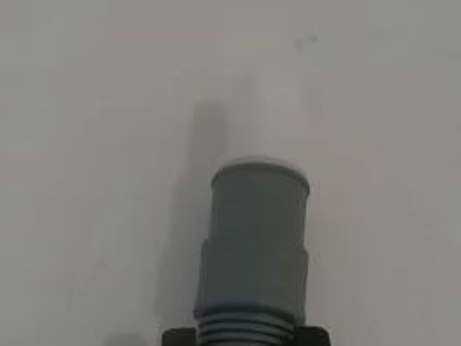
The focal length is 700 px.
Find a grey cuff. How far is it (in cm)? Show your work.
Position in the image: (253, 222)
Edge pixels: (206, 236), (304, 242)
Span in pixels = √((304 - 206)² + (242 - 236)²) = 98 px
True span ≈ 2.5 cm
Distance = focal length · true span / span in pixels = 700 · 2.5 / 98 = 17.9 cm
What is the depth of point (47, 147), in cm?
20.9
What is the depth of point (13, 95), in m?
0.214
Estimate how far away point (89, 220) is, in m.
0.203
